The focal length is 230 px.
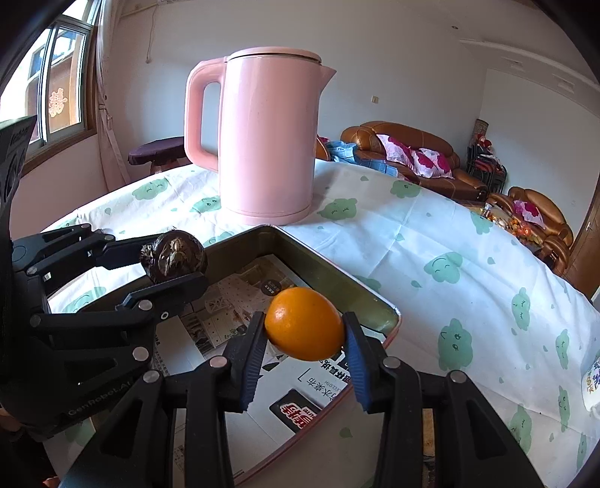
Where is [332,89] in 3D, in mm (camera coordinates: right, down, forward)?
(324, -1854, 2012)

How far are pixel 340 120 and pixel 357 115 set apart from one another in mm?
237

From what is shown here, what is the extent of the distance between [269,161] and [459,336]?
286 millimetres

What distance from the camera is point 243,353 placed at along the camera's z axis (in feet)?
0.27

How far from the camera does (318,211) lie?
0.34m

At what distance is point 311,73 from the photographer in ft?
0.66

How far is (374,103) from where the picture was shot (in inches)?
88.01

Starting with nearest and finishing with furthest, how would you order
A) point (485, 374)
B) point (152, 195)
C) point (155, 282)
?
point (155, 282)
point (485, 374)
point (152, 195)

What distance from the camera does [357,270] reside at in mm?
243

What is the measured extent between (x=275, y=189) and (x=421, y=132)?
3.14m

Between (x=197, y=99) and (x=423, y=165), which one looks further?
(x=423, y=165)

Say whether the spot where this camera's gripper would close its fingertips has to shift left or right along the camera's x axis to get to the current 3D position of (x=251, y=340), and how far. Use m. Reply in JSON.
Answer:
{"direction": "left", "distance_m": 0.023}

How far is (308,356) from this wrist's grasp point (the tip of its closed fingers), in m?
0.03

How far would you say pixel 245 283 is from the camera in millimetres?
212

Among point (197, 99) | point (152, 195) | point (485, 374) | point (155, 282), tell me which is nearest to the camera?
point (155, 282)

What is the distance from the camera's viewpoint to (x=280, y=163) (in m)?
0.26

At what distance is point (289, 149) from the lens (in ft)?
0.83

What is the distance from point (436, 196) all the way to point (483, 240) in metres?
0.10

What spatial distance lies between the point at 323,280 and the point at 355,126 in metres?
2.68

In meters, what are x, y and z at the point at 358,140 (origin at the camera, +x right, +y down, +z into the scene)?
(0.582, -1.241, 2.143)

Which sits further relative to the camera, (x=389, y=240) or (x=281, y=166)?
(x=389, y=240)

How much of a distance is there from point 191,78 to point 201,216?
0.661 feet

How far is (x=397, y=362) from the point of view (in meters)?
0.07

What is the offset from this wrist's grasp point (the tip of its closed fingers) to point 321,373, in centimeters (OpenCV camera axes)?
(1.2, 4.5, 2.0)

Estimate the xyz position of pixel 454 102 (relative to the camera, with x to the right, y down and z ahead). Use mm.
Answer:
(2444, -2513, 2448)

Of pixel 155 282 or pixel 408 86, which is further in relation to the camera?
pixel 408 86

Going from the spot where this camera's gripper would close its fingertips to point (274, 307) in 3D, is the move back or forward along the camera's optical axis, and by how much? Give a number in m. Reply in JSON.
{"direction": "back", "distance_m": 0.020}
